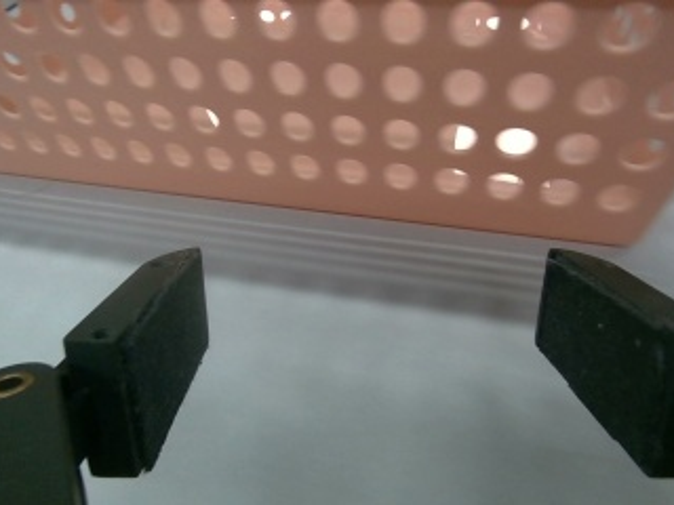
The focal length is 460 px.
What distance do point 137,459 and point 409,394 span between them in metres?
0.069

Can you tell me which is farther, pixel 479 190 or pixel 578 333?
pixel 479 190

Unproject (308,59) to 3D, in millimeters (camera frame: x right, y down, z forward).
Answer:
(-7, -48, 113)

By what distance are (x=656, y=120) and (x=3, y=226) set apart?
0.213 meters

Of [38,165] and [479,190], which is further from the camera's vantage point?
[38,165]

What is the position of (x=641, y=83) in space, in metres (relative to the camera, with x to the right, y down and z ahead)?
(0.066, -0.037, 0.099)

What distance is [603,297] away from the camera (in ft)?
0.250

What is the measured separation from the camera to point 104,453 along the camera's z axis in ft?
0.217

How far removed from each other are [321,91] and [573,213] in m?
0.079

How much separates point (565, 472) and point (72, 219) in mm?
177

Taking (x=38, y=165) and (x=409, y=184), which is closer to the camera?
(x=409, y=184)

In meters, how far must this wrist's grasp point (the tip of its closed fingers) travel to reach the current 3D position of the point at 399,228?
0.043

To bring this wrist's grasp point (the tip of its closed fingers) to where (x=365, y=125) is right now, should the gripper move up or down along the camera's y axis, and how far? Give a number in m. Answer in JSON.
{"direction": "up", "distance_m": 0.041}

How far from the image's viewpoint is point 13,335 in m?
0.141

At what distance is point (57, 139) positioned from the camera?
0.162m

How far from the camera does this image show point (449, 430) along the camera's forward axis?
110 mm

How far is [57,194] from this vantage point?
181 mm

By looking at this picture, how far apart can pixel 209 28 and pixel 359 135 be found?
1.84 inches

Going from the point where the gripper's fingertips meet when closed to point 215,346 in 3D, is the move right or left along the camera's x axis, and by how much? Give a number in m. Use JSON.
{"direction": "left", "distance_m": 0.043}

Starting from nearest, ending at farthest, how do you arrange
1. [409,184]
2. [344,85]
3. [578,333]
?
[578,333], [344,85], [409,184]

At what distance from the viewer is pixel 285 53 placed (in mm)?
113

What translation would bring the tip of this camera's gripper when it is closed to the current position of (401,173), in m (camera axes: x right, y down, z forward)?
(0.010, -0.030, 0.022)

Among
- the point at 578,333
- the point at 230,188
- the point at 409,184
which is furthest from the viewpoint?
the point at 230,188

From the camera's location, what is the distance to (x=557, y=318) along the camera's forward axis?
3.49 inches

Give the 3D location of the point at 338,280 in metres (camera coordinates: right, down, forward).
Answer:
(0.000, 0.009, 0.141)

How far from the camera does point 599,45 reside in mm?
94

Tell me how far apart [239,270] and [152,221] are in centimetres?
4.3
